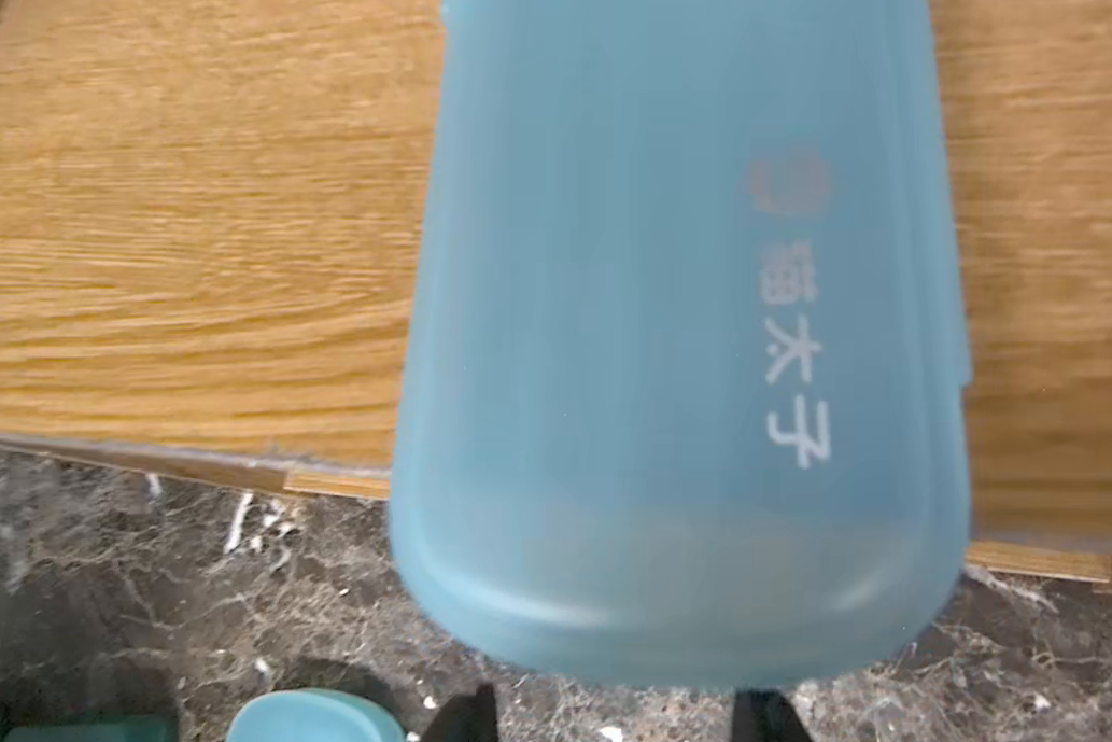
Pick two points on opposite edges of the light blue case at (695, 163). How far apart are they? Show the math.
Real span ≈ 7.6 cm
Edges: (433, 161), (946, 166)
Apparent span = √((946 - 433)² + (166 - 161)²) = 513 px
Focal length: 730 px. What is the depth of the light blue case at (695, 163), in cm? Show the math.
Distance = focal length · real span / apparent span = 730 · 7.6 / 513 = 10.8 cm
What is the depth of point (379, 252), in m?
0.137
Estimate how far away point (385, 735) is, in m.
0.271
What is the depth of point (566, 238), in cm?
10.6
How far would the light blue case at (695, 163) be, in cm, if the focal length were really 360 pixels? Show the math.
Distance = focal length · real span / apparent span = 360 · 7.6 / 513 = 5.3 cm
